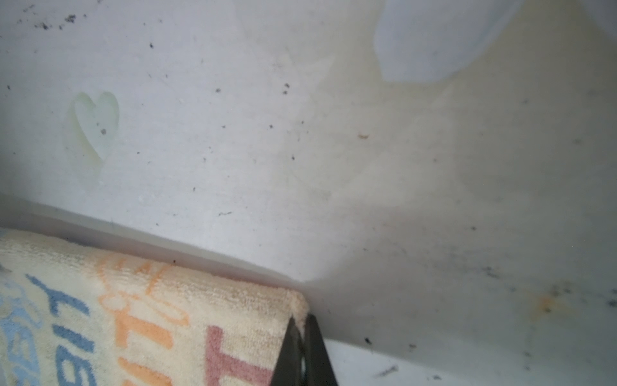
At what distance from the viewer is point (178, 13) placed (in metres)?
0.092

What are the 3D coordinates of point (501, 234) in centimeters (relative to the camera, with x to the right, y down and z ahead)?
(6.5, 0.9, 7.1)

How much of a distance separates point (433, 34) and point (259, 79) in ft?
0.201

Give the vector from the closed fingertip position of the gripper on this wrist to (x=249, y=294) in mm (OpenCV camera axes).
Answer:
(-23, -12, 5)

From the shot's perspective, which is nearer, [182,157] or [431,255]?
[431,255]

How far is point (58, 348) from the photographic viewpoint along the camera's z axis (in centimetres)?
15.1

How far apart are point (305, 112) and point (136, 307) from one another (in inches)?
5.11

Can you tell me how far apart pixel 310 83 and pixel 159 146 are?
0.079 m

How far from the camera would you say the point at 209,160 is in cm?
9.9

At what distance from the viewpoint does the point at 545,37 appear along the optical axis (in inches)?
2.39

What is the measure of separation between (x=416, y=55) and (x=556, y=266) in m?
0.076

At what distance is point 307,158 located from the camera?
86mm

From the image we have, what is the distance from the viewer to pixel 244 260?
4.02 inches

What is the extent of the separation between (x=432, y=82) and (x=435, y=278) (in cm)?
6.3

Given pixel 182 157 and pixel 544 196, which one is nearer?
pixel 544 196

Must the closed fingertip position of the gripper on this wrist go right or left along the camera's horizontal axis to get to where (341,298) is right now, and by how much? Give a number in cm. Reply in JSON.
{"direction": "right", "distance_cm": 1.7}

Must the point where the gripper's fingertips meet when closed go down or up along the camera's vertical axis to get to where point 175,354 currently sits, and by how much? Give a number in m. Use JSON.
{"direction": "down", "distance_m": 0.025}

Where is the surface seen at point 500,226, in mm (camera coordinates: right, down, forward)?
(65, 7, 71)

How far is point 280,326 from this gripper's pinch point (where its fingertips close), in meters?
0.009

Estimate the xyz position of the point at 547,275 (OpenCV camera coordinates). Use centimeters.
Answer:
(7.8, 2.1, 6.9)

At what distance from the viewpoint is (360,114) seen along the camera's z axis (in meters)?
0.078

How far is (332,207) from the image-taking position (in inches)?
3.38

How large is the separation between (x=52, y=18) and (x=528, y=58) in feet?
0.681

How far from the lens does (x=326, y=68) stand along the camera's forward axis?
0.257 ft
